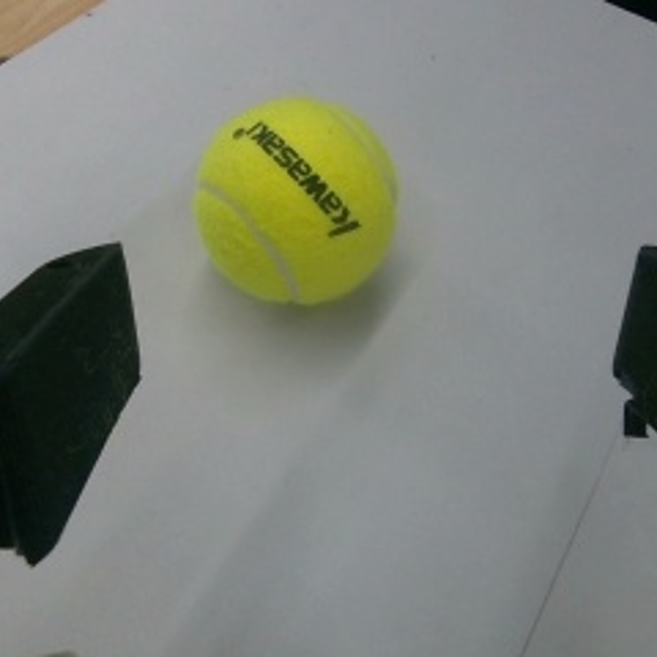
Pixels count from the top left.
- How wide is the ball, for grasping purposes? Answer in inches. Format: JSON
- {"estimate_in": 2.4}
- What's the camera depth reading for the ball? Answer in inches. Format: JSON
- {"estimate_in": 6.6}
